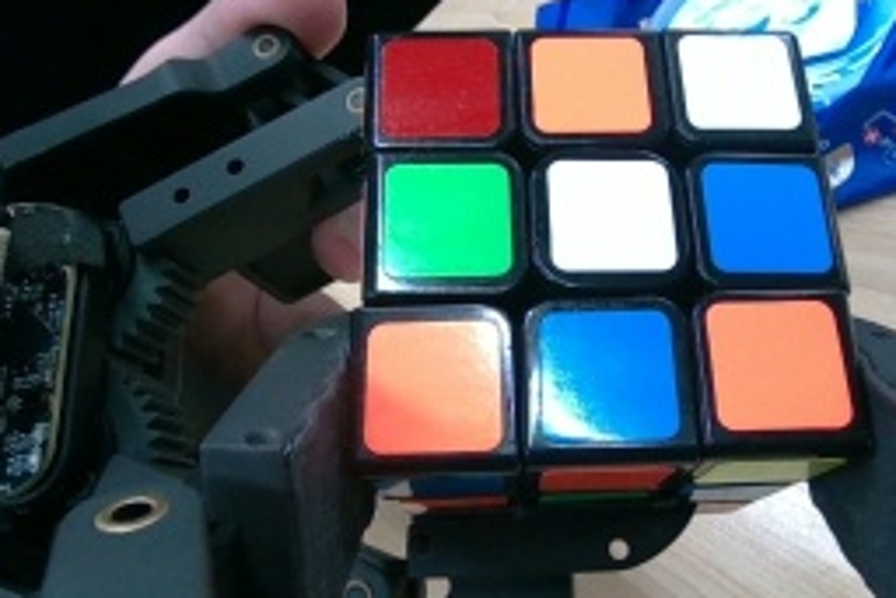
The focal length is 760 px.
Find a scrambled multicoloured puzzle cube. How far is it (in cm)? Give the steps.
Position in the image: (603, 344)
Edge pixels: (365, 269), (841, 269)
Span in the image = 841 - 365 = 476 px
Physical span ~ 5.1 cm
Depth = focal length * physical span / span in the image = 760 * 5.1 / 476 = 8.1 cm
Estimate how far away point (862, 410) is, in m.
0.077
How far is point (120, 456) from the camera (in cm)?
11.4
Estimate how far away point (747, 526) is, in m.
0.194
